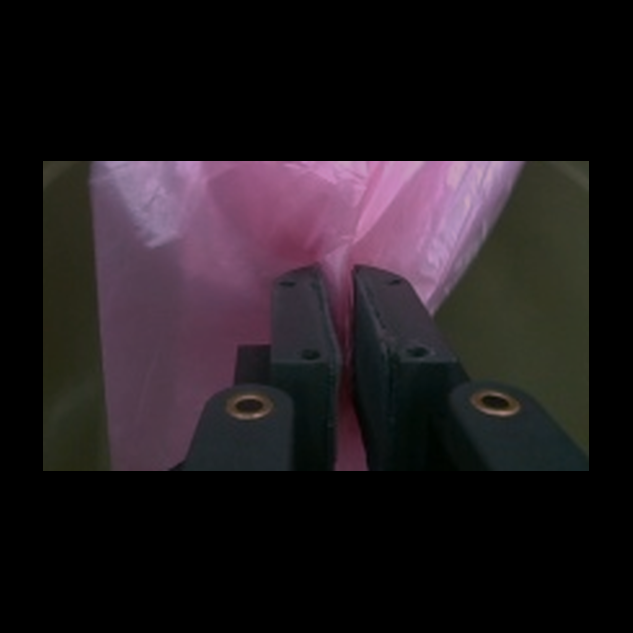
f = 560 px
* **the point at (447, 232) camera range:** 12 centimeters.
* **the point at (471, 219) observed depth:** 12 centimeters.
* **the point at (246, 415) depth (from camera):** 7 centimeters.
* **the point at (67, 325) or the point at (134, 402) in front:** The point at (134, 402).
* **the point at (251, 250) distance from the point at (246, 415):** 6 centimeters.
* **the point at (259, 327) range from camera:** 12 centimeters.
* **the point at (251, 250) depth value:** 12 centimeters.
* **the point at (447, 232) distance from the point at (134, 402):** 8 centimeters.
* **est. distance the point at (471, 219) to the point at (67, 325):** 12 centimeters.
